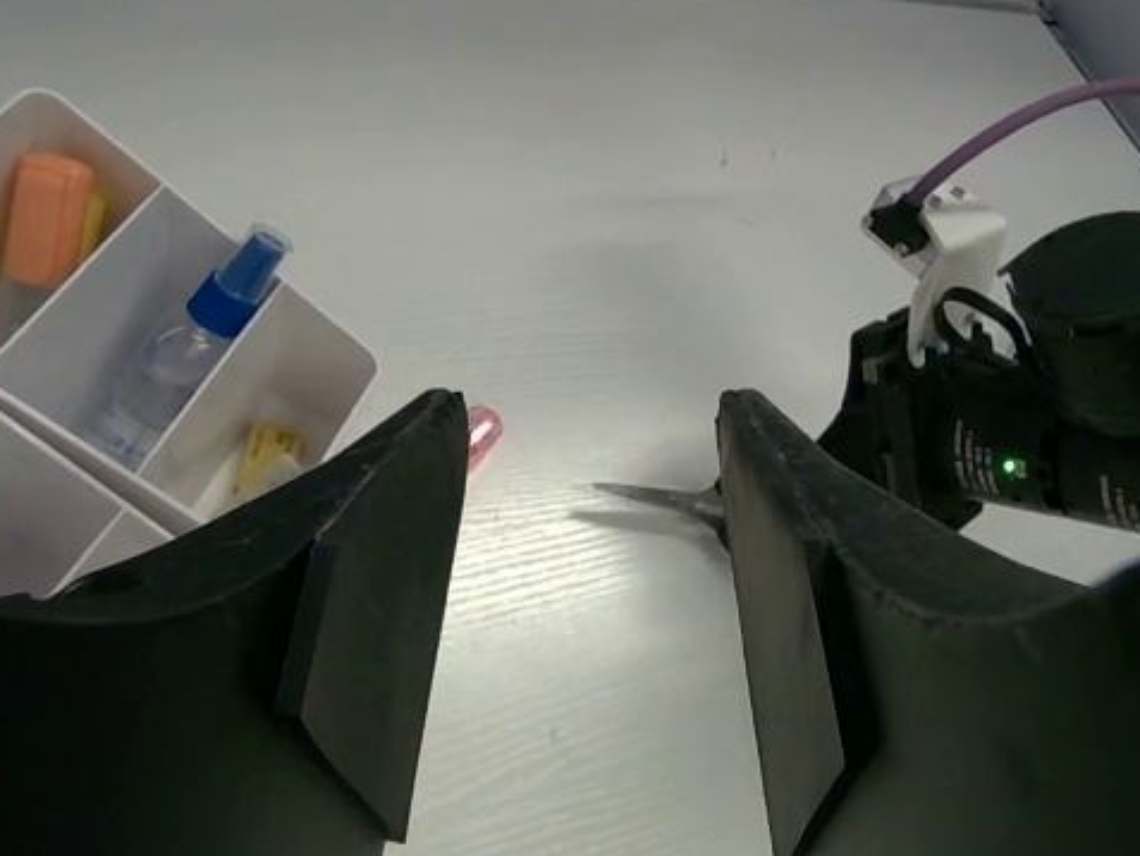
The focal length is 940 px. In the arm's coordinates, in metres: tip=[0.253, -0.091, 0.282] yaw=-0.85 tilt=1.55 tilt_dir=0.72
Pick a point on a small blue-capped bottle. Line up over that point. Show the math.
Small blue-capped bottle: at (175, 359)
Where the gripper would land: (369, 763)
Offset right in the picture ≈ -0.099 m
Offset up in the picture ≈ 0.114 m
Picture right, in the arm's axes = (cos(yaw), sin(yaw)) = (cos(-0.85), sin(-0.85)) = (0.660, -0.751)
Picture up, in the arm's axes = (-sin(yaw), cos(yaw)) = (0.751, 0.660)
Move = offset right * picture right + offset up * picture up = -0.099 * (0.660, -0.751) + 0.114 * (0.751, 0.660) = (0.020, 0.150) m
Target = tip + move = (0.253, -0.091) + (0.020, 0.150) = (0.273, 0.059) m
Length of the move = sqrt(0.020^2 + 0.150^2) = 0.151 m
Lined up to begin with (within 0.02 m)? 0.151 >= 0.02, so no
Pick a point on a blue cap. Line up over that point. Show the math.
Blue cap: at (233, 290)
Where the gripper would land: (369, 763)
Offset right in the picture ≈ -0.084 m
Offset up in the picture ≈ 0.131 m
Picture right, in the arm's axes = (cos(yaw), sin(yaw)) = (cos(-0.85), sin(-0.85)) = (0.660, -0.751)
Picture up, in the arm's axes = (-sin(yaw), cos(yaw)) = (0.751, 0.660)
Move = offset right * picture right + offset up * picture up = -0.084 * (0.660, -0.751) + 0.131 * (0.751, 0.660) = (0.043, 0.150) m
Target = tip + move = (0.253, -0.091) + (0.043, 0.150) = (0.296, 0.059) m
Length of the move = sqrt(0.043^2 + 0.150^2) = 0.156 m
Lined up to begin with (within 0.02 m)? 0.156 >= 0.02, so no
